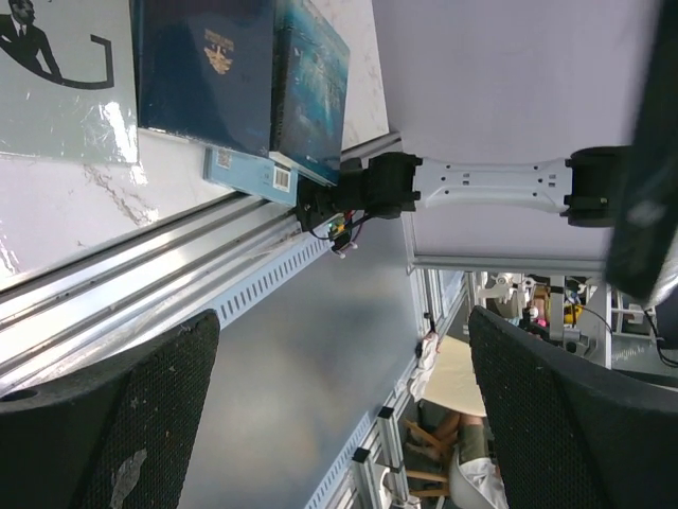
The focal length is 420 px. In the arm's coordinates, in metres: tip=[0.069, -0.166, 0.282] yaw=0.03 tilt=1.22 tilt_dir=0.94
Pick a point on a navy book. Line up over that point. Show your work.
Navy book: at (203, 50)
Spot straight below the gripper: (4, 274)
Gap right in the picture ≈ 0.155 m
Gap up in the picture ≈ 0.209 m
Picture right, in the arm's axes = (cos(yaw), sin(yaw)) = (cos(0.03), sin(0.03)) = (1.000, 0.030)
Picture up, in the arm's axes = (-sin(yaw), cos(yaw)) = (-0.030, 1.000)
Move = gap right * picture right + gap up * picture up = 0.155 * (1.000, 0.030) + 0.209 * (-0.030, 1.000) = (0.149, 0.214) m
New position = tip + move = (0.069, -0.166) + (0.149, 0.214) = (0.218, 0.048) m
Length of the move = sqrt(0.149^2 + 0.214^2) = 0.261 m
Lined up already (within 0.02 m)? 0.261 >= 0.02, so no
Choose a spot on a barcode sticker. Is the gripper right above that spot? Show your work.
Barcode sticker: at (281, 175)
Spot straight below the gripper: (4, 274)
Gap right in the picture ≈ 0.294 m
Gap up in the picture ≈ 0.106 m
Picture right, in the arm's axes = (cos(yaw), sin(yaw)) = (cos(0.03), sin(0.03)) = (1.000, 0.030)
Picture up, in the arm's axes = (-sin(yaw), cos(yaw)) = (-0.030, 1.000)
Move = gap right * picture right + gap up * picture up = 0.294 * (1.000, 0.030) + 0.106 * (-0.030, 1.000) = (0.291, 0.115) m
New position = tip + move = (0.069, -0.166) + (0.291, 0.115) = (0.360, -0.051) m
Length of the move = sqrt(0.291^2 + 0.115^2) = 0.313 m
Lined up (within 0.02 m)? 0.313 >= 0.02, so no
